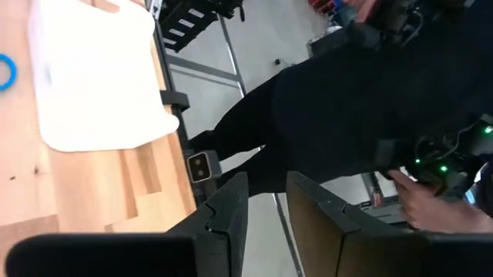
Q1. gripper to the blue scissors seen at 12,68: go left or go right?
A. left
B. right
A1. A.

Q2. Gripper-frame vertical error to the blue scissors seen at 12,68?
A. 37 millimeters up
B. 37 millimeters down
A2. A.

